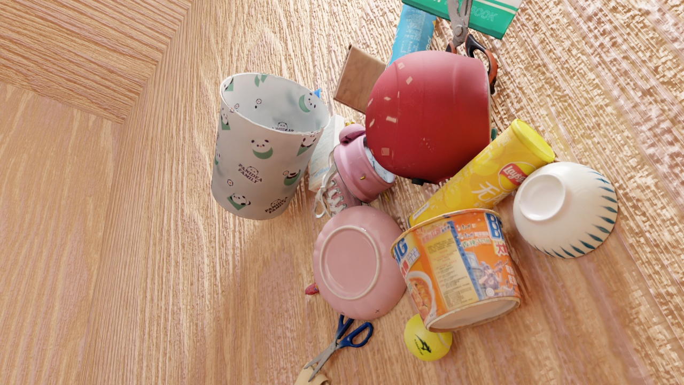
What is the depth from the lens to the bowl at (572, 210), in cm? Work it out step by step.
Edges: (512, 208), (618, 208)
Real size across the view ≈ 12.5 cm
Size in the image = 618 − 512 = 106 px
Focal length ≈ 490 px
Depth = focal length × real size / size in the image = 490 × 12.5 / 106 = 57.8 cm
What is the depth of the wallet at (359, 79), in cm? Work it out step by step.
Edges: (369, 54), (346, 105)
Real size across the view ≈ 11.1 cm
Size in the image = √((369 − 346)² + (105 − 54)²) = 56 px
Depth = focal length × real size / size in the image = 490 × 11.1 / 56 = 97.1 cm
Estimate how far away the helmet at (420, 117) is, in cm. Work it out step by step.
Edges: (427, 50), (427, 182)
Real size across the view ≈ 20.4 cm
Size in the image = 182 − 50 = 132 px
Depth = focal length × real size / size in the image = 490 × 20.4 / 132 = 75.7 cm
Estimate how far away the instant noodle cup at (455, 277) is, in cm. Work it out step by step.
Edges: (442, 215), (473, 326)
Real size across the view ≈ 14.6 cm
Size in the image = √((473 − 442)² + (326 − 215)²) = 115 px
Depth = focal length × real size / size in the image = 490 × 14.6 / 115 = 62.2 cm
